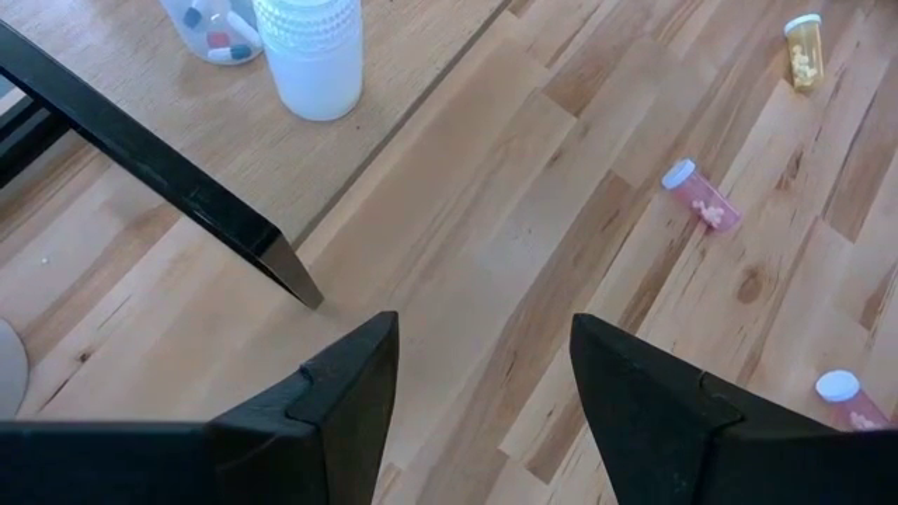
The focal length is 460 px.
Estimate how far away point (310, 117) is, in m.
0.179
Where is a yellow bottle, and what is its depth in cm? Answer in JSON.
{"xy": [803, 28], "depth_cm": 41.9}
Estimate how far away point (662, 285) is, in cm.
36.0
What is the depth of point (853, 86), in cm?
43.9
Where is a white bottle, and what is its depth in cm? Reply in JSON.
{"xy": [310, 28], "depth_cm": 13.2}
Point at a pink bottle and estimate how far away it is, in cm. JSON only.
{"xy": [684, 181], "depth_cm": 37.6}
